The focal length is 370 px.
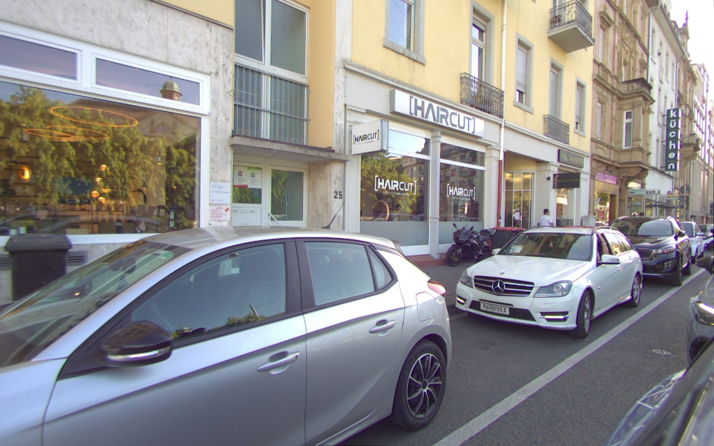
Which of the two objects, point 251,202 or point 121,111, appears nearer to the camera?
point 121,111

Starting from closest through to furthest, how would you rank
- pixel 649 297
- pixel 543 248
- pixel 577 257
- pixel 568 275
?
pixel 568 275, pixel 577 257, pixel 543 248, pixel 649 297

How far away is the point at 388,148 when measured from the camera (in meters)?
9.09

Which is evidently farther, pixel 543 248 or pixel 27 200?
pixel 27 200

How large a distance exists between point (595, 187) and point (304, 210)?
1682 centimetres

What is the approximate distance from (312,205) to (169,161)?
3.24 meters

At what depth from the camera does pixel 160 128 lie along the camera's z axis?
8.62 meters

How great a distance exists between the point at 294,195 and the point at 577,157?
14224mm

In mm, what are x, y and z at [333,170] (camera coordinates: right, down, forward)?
(-390, -979, 7725)

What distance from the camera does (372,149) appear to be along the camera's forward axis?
25.1ft

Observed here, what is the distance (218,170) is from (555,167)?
1405 centimetres

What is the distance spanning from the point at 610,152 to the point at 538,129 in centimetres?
909

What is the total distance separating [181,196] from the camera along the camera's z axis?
7414 millimetres

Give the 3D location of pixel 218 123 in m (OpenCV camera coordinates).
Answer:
(-2.22, -1.51, 6.10)

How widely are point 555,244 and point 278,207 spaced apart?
6.21m

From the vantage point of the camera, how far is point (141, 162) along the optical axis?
10.0 metres

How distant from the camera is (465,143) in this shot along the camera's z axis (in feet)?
36.9

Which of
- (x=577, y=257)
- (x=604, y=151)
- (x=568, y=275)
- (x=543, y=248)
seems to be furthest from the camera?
(x=604, y=151)

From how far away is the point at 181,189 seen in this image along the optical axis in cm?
742

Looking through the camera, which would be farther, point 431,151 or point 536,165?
point 536,165

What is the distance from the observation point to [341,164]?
308 inches

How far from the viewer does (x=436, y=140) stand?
1013 centimetres

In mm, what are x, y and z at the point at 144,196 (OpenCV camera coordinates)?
(-5241, -539, 9300)
